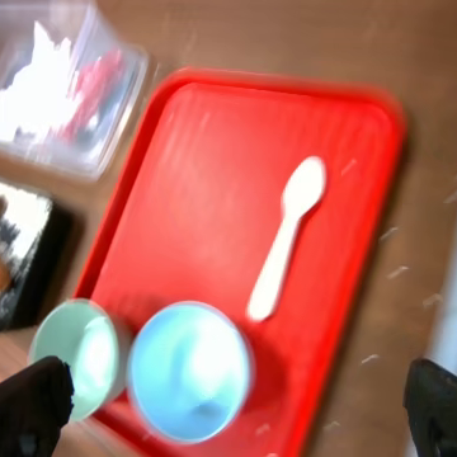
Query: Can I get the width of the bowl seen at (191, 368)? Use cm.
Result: Best guess: 11.8cm.
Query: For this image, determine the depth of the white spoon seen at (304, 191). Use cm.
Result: Roughly 39.7cm from the viewpoint.
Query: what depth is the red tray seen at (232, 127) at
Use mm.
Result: The red tray seen at (232, 127) sits about 459mm away.
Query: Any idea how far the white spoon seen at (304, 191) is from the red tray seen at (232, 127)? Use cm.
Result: My estimate is 12.0cm.
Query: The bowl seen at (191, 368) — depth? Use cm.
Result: About 40.7cm from the camera.
